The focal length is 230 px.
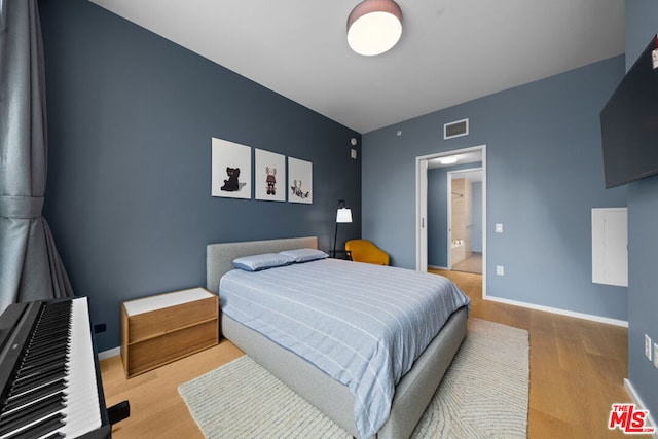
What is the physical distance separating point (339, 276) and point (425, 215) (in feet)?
8.14

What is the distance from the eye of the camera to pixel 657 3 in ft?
3.96

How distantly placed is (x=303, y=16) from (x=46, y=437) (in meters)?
2.66

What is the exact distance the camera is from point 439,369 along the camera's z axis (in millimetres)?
1497

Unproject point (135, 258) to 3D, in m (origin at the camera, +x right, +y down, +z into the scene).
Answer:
(-1.69, 0.34, 2.03)

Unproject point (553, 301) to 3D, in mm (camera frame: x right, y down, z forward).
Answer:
(2714, 994, 2809)

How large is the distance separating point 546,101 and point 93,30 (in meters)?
4.65

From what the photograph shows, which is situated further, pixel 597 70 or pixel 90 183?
pixel 597 70

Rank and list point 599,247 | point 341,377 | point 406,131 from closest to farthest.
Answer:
point 341,377
point 599,247
point 406,131

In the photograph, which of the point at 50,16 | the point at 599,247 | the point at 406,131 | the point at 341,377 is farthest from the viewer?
the point at 406,131

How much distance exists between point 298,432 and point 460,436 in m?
0.86

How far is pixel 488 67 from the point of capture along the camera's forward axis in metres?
2.64

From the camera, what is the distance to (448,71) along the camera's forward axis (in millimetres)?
2699

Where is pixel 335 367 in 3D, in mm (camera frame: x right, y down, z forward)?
(37, 809, 1271)

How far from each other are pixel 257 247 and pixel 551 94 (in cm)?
400

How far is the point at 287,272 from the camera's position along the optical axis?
231 cm

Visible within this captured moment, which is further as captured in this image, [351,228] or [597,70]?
[351,228]

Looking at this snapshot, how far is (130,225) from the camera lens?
2.01m

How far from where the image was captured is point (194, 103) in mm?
2393

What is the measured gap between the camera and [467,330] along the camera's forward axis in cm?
238

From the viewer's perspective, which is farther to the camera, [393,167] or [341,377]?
[393,167]

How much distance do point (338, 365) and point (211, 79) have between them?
9.65ft

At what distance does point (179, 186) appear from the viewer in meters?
2.29
